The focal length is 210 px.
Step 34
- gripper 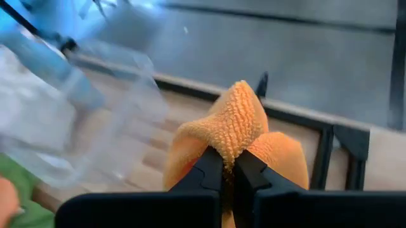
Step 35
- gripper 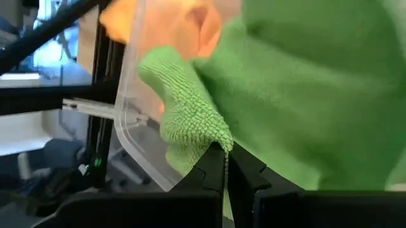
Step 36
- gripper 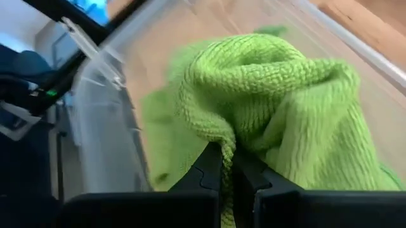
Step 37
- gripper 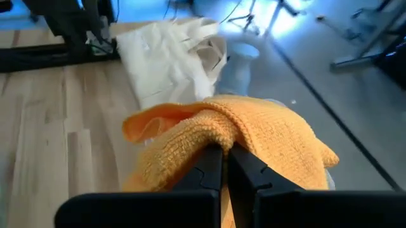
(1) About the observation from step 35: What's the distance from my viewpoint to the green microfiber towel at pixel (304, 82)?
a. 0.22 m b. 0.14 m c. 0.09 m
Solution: b.
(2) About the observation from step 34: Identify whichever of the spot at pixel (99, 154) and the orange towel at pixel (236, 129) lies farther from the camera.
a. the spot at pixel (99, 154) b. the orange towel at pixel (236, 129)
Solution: a.
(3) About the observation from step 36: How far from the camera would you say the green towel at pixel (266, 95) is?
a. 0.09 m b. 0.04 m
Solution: a.
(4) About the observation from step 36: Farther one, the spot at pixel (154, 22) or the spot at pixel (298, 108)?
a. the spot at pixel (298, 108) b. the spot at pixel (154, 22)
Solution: b.
